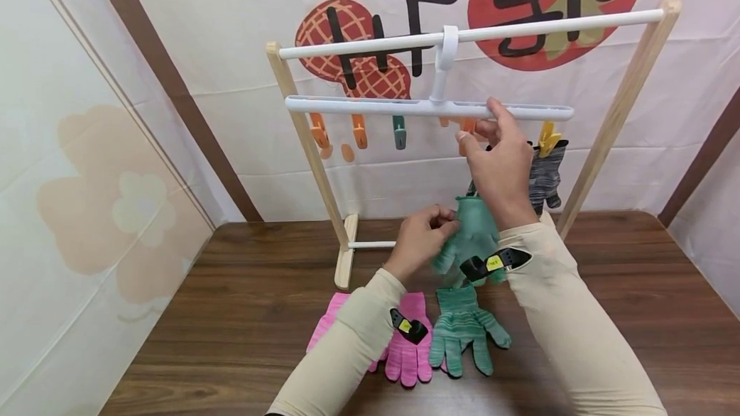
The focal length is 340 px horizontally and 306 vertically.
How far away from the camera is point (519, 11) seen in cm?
50.4

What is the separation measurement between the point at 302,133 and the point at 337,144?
0.195m

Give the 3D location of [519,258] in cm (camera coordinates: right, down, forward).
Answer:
(16.0, 6.1, 36.0)

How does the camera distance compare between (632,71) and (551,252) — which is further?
(632,71)

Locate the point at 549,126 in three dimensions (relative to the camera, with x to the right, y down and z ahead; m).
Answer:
(0.247, -0.124, 0.469)

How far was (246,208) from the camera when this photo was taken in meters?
0.834

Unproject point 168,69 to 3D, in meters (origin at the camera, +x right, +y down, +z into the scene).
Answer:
(-0.337, -0.258, 0.587)

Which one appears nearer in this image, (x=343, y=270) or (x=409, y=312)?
(x=409, y=312)

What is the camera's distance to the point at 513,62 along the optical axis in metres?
0.554

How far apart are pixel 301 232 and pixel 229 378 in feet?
1.221

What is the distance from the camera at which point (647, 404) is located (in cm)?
28.1

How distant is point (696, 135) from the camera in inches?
23.82

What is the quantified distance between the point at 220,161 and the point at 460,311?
58.4 centimetres

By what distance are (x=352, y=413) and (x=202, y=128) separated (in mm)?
610

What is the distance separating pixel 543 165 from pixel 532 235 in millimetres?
223

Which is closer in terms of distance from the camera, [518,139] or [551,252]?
[551,252]

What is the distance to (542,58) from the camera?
54.8 centimetres

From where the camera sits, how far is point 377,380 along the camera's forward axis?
51.5 cm

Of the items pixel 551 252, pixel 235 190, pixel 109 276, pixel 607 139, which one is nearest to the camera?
pixel 551 252

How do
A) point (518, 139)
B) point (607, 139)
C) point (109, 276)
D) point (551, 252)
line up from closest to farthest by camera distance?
point (551, 252) < point (518, 139) < point (607, 139) < point (109, 276)

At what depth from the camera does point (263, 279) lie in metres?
0.710

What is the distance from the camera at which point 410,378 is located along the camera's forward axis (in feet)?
1.649

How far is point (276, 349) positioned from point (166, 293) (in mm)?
272
